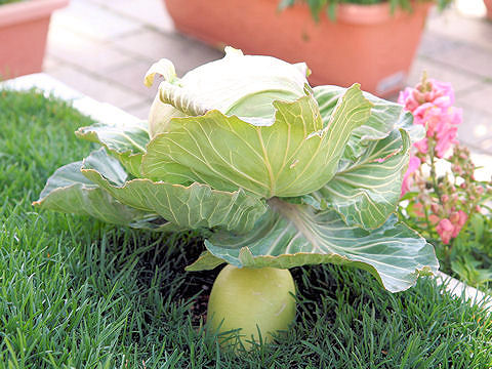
Camera distance of the pink flower at (433, 113)?
=> 1180 millimetres
How far from the camera would you say the cabbage at (256, 171) is?
=> 948 millimetres
Quick one: depth of the spot at (309, 134)?
=> 936 millimetres
depth from camera for the outer cabbage leaf at (325, 246)
=> 988 millimetres
Depth of the spot at (55, 314) from the viewer?
=> 937 millimetres
Give the 3D distance separating the outer cabbage leaf at (325, 246) and the pink flower at (433, 113).
=> 286 millimetres
distance camera the spot at (129, 297)
=> 1022 millimetres
